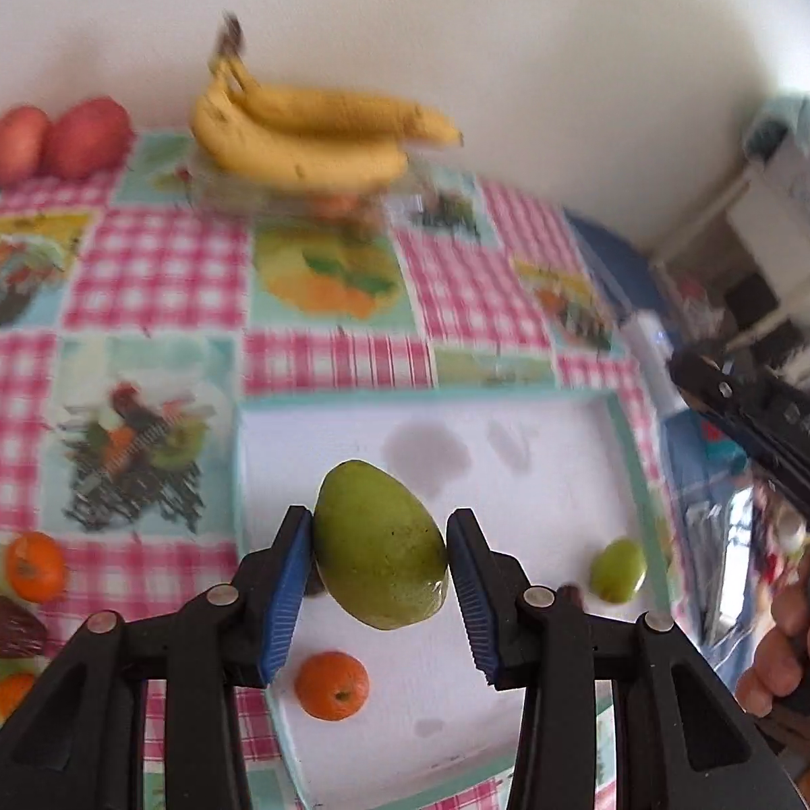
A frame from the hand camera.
Quick check: the smooth green oval fruit at [381, 552] wider than 5 cm?
a) No
b) Yes
a
